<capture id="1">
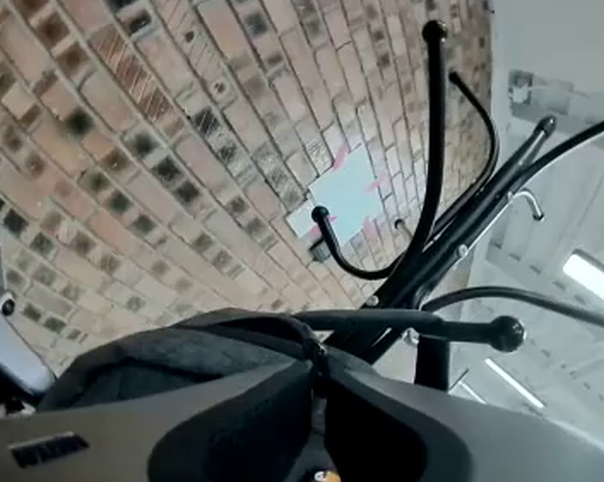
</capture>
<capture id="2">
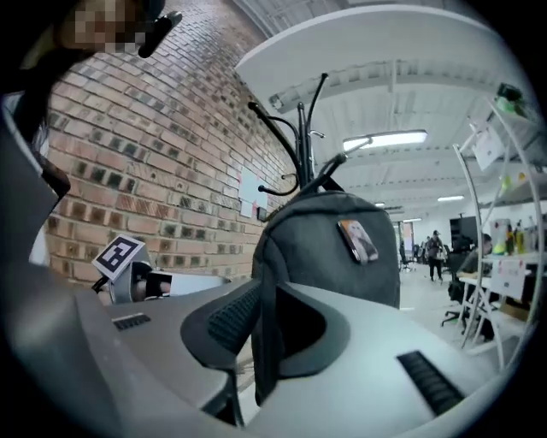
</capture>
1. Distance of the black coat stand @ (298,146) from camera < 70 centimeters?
Yes
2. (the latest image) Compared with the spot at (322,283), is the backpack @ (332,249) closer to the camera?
No
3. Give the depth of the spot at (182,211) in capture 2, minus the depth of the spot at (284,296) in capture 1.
-41.0 centimeters
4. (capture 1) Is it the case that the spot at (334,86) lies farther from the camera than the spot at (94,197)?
Yes
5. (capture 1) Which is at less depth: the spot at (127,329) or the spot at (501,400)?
The spot at (127,329)
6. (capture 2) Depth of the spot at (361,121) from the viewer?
140.6 centimeters
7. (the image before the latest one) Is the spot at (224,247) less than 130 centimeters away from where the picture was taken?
Yes
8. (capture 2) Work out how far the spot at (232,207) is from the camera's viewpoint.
70.2 centimeters
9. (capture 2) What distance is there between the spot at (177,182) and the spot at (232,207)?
31.1 centimeters
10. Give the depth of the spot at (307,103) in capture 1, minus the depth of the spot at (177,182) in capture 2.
11.0 centimeters
